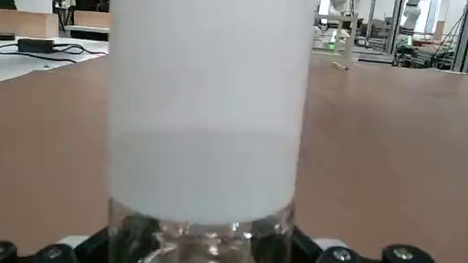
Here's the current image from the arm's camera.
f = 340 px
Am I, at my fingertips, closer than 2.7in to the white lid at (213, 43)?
No
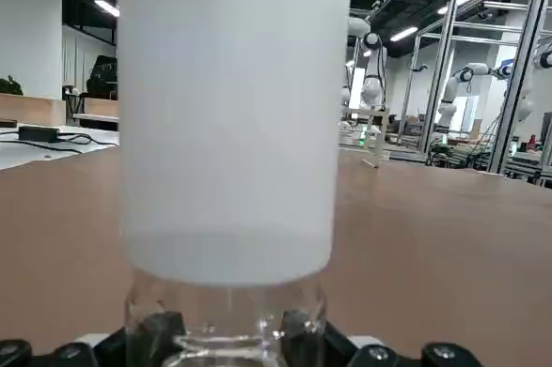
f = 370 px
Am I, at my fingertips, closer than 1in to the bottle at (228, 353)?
No
